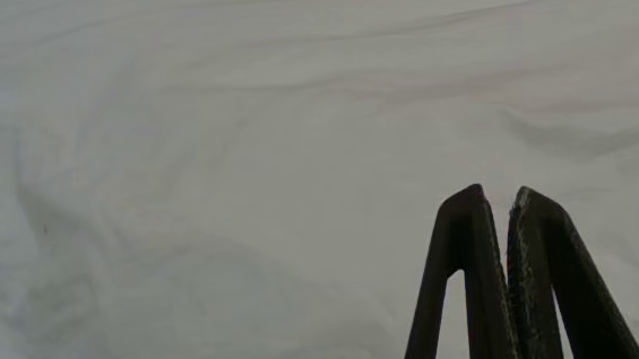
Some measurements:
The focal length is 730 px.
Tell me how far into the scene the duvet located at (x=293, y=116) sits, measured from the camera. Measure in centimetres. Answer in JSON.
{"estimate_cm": 38.5}
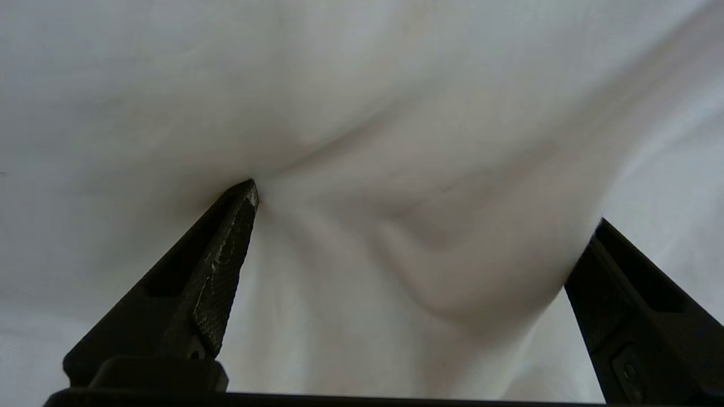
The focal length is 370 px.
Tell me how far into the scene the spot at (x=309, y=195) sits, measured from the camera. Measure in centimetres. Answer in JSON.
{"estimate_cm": 13.4}
